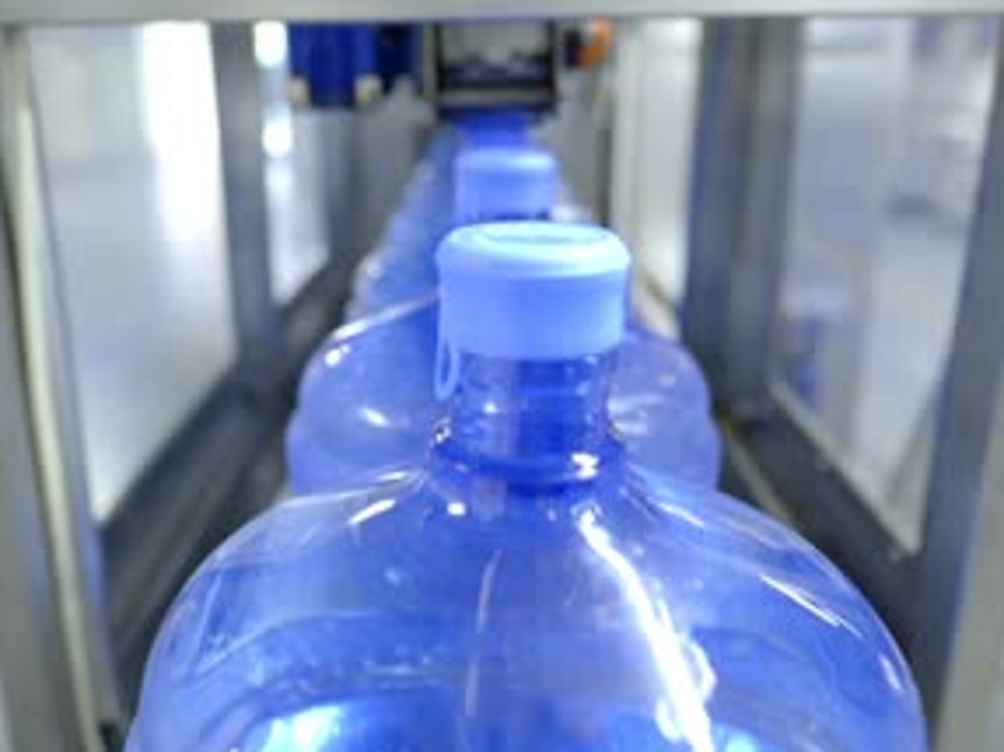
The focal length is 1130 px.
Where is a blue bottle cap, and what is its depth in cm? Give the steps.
Pixel: (533, 292)
Edge pixels: (442, 299), (627, 285)
Size in the image = √((627 - 442)² + (299 - 285)²) = 186 px
True size ≈ 5.7 cm
Depth = focal length · true size / size in the image = 1130 · 5.7 / 186 = 34.6 cm
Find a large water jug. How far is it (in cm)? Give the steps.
Pixel: (400, 362)
Edge pixels: (306, 376), (683, 351)
Size in the image = √((683 - 306)² + (376 - 351)²) = 378 px
True size ≈ 24.8 cm
Depth = focal length · true size / size in the image = 1130 · 24.8 / 378 = 74.1 cm
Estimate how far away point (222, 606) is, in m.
0.445
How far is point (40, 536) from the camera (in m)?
0.557
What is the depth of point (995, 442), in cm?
53.8
